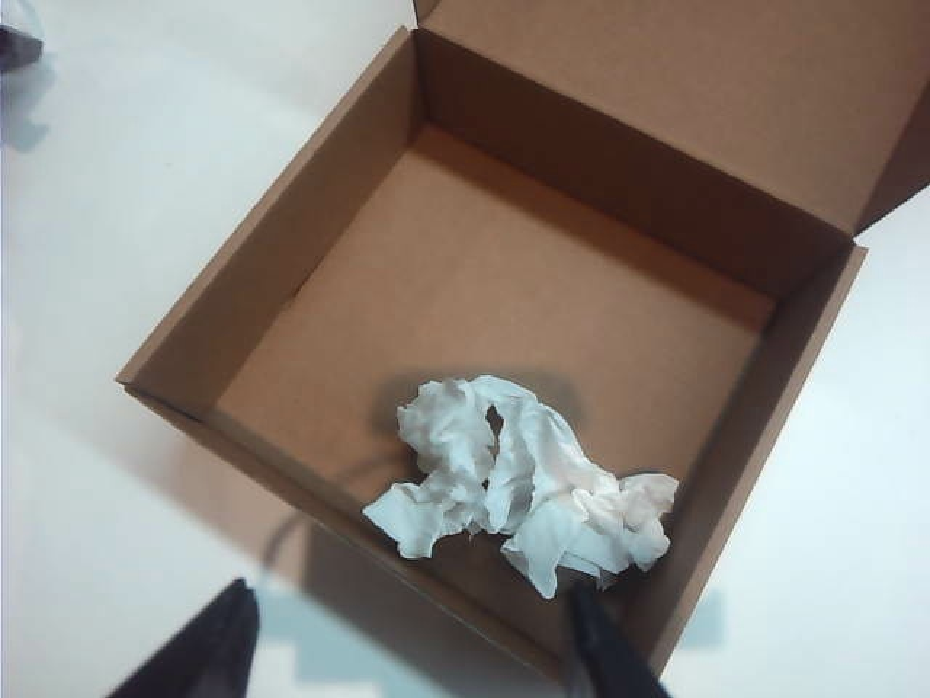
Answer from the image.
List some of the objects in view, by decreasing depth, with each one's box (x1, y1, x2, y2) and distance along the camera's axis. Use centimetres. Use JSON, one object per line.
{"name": "brown cardboard box", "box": [119, 0, 930, 675], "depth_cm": 30.1}
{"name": "crumpled white tissue", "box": [363, 375, 677, 598], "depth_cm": 24.3}

